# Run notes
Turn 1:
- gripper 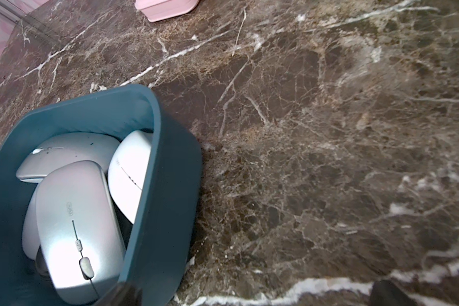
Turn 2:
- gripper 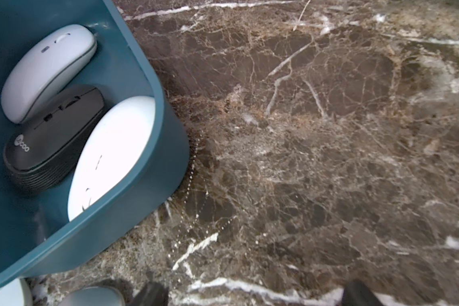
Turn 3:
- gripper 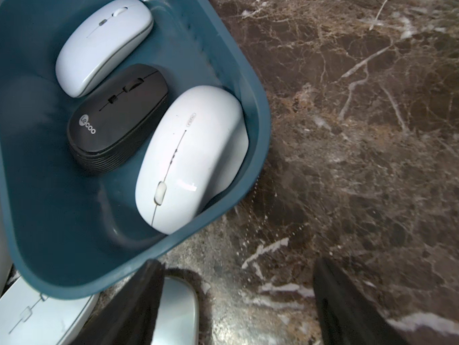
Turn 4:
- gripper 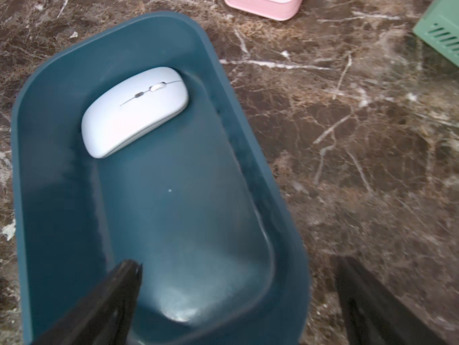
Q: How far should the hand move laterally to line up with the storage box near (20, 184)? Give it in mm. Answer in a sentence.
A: Measured sideways from the fingers, the position of the storage box near (20, 184) is 153 mm left.
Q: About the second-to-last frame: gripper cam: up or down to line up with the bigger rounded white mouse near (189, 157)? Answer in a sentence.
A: For the fingers to point right at the bigger rounded white mouse near (189, 157), the wrist-cam view says move up.
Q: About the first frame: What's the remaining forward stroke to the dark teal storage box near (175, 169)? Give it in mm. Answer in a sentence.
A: The fingertips would come level with the dark teal storage box near (175, 169) after a forward move of 100 mm.
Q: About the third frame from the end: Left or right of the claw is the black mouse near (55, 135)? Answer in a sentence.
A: The lateral correction needed for the black mouse near (55, 135) is to the left.
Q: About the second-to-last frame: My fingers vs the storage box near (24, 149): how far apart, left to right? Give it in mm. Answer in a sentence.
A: Taken left-right from the claw, the storage box near (24, 149) is located 151 mm left.
